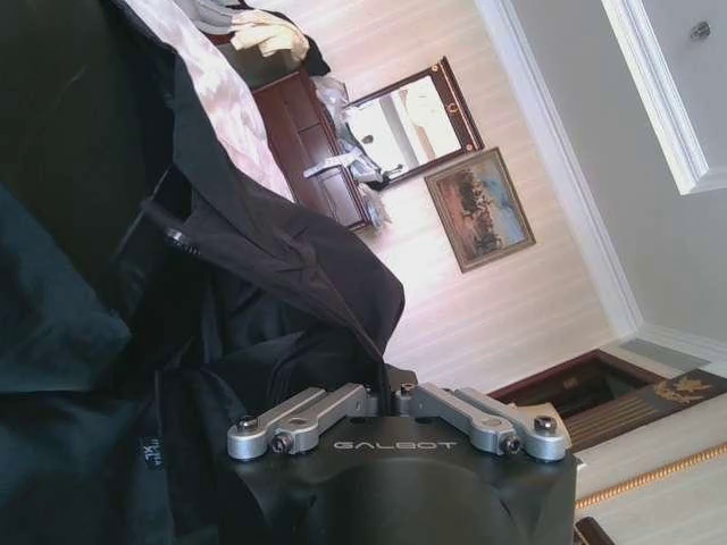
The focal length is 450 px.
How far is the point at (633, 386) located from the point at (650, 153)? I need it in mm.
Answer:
1499 mm
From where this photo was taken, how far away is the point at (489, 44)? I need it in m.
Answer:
3.44 m
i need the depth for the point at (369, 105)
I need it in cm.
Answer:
342 cm
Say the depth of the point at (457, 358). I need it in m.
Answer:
3.57 m
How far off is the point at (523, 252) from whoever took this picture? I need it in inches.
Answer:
138 in
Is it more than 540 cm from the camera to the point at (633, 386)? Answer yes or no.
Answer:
no
